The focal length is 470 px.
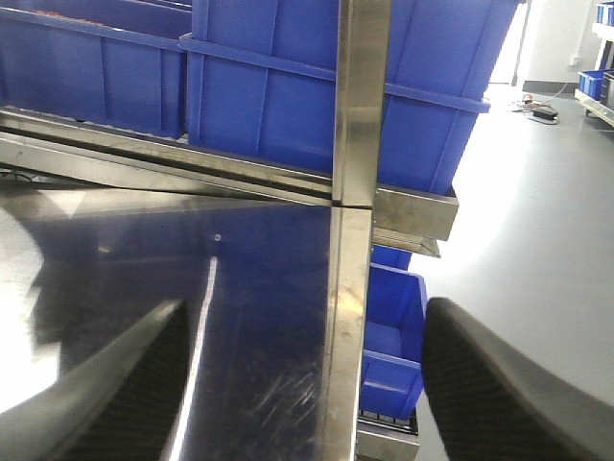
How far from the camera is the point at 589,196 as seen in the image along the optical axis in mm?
2784

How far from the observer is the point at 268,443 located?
35.3cm

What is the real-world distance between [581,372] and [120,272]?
1.652 m

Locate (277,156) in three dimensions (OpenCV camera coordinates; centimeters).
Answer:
(-4.9, -10.0, 79.8)

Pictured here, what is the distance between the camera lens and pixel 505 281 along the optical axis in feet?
6.793

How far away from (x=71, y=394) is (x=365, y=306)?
1.444 feet

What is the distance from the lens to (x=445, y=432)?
105 mm

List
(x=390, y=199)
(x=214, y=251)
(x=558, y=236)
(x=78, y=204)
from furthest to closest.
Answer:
(x=558, y=236), (x=390, y=199), (x=78, y=204), (x=214, y=251)

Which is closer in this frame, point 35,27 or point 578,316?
point 35,27

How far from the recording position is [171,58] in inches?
30.73

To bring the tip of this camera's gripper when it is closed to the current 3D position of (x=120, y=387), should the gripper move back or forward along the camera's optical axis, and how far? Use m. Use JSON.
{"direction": "back", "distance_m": 0.043}

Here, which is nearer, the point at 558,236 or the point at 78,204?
the point at 78,204

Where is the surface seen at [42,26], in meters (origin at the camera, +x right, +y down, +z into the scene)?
(-0.436, -0.312, 0.789)

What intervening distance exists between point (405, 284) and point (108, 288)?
0.960m

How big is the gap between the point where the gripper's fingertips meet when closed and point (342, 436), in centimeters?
27.4

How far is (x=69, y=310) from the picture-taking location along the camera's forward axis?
18.92 inches

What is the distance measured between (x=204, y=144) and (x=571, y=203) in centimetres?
253.3

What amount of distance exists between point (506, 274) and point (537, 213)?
663 mm

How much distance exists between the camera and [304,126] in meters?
0.767

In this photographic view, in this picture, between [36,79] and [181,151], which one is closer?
[181,151]

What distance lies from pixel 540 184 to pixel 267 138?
258.4cm

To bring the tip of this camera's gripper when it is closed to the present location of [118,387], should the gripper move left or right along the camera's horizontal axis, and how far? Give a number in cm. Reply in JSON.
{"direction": "left", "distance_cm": 3.1}

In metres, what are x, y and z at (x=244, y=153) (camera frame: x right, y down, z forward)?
(-0.106, -0.105, 0.804)

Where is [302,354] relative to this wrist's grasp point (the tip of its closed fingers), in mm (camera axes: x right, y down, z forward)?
(-4, 97, 313)

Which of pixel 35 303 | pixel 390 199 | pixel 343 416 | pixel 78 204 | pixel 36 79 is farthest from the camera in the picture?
pixel 36 79

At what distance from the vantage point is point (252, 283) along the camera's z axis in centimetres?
53.2

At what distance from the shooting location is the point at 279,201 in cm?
73.9
